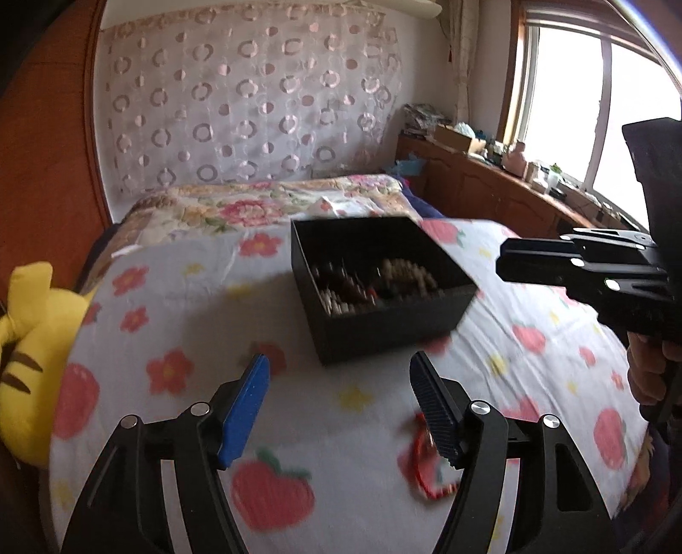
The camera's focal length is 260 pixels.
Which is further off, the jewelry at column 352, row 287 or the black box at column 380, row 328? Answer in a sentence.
For the jewelry at column 352, row 287 versus the black box at column 380, row 328, the deeper object is the jewelry.
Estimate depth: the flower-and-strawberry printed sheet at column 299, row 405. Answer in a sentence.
The flower-and-strawberry printed sheet at column 299, row 405 sits 16.3 cm from the camera.
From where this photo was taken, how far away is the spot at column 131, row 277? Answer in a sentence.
From the look of it, the spot at column 131, row 277 is 23.9 cm from the camera.
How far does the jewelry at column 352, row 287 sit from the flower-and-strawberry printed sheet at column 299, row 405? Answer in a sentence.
The segment joining the flower-and-strawberry printed sheet at column 299, row 405 and the jewelry at column 352, row 287 has a length of 11.2 cm.
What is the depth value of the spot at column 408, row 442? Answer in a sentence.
The estimated depth of the spot at column 408, row 442 from the camera is 14.7 cm.
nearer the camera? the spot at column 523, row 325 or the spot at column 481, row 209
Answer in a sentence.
Of the spot at column 523, row 325 and the spot at column 481, row 209, the shallower in depth is the spot at column 523, row 325.
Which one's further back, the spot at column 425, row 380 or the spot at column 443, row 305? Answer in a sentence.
Measured from the camera, the farther of the spot at column 425, row 380 and the spot at column 443, row 305 is the spot at column 443, row 305.
